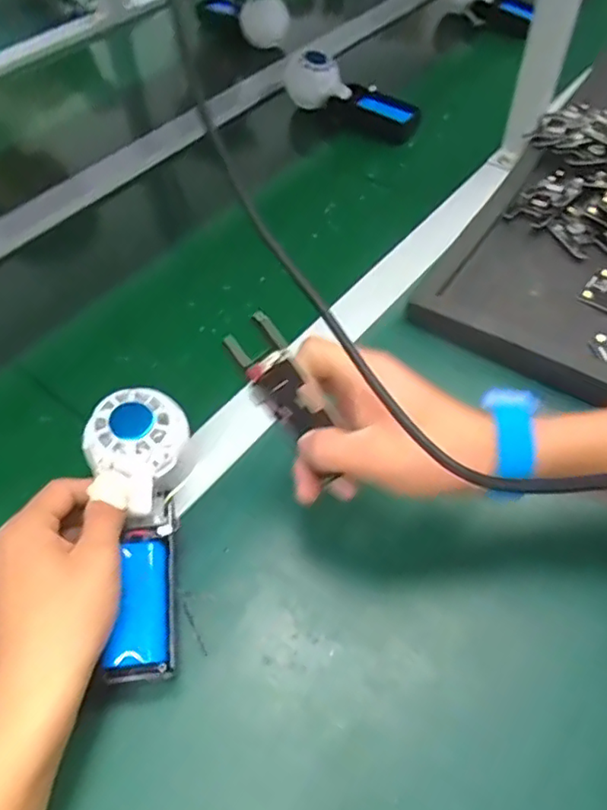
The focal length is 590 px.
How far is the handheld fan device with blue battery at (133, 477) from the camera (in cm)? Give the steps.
Edges: (135, 388), (135, 680)
True span ≈ 17.3 cm
Span in pixels = 680 − 388 = 292 px
Depth = focal length × true span / span in pixels = 590 × 17.3 / 292 = 35.0 cm
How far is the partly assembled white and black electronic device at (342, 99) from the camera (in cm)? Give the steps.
Edges: (286, 66), (410, 137)
True span ≈ 16.9 cm
Span in pixels = √((410 − 286)² + (137 − 66)²) = 143 px
Depth = focal length × true span / span in pixels = 590 × 16.9 / 143 = 69.7 cm
